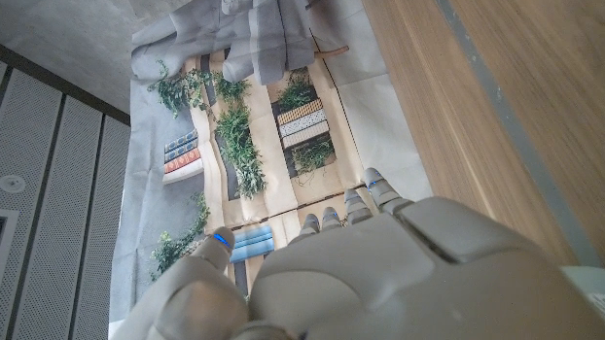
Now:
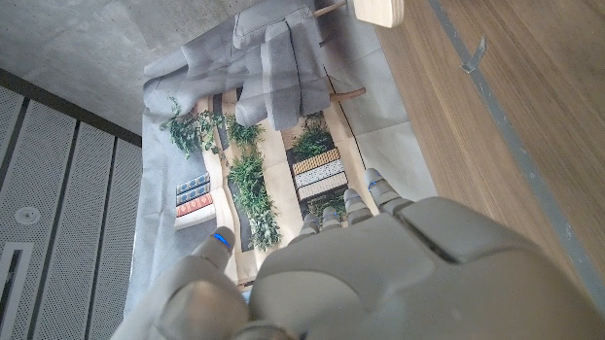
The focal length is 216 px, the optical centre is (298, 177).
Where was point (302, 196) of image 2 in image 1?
[286, 145]
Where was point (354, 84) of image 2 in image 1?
[338, 42]
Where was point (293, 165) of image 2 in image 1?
[278, 116]
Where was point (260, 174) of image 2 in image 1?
[246, 126]
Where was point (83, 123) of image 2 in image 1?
[69, 97]
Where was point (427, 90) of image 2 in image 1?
[399, 29]
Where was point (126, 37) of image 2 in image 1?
[113, 4]
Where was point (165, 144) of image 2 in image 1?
[154, 105]
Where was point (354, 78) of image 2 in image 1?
[338, 37]
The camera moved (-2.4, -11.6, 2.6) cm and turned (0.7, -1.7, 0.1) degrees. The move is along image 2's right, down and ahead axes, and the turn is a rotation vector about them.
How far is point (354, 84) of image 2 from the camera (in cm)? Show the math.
In image 1: (338, 42)
Lens distortion: small, but non-square pixels can throw off triangulation
Depth by eye ≈ 62.7 cm
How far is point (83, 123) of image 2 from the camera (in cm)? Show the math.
In image 1: (69, 97)
Lens distortion: small, but non-square pixels can throw off triangulation
Depth by eye ≈ 125.6 cm
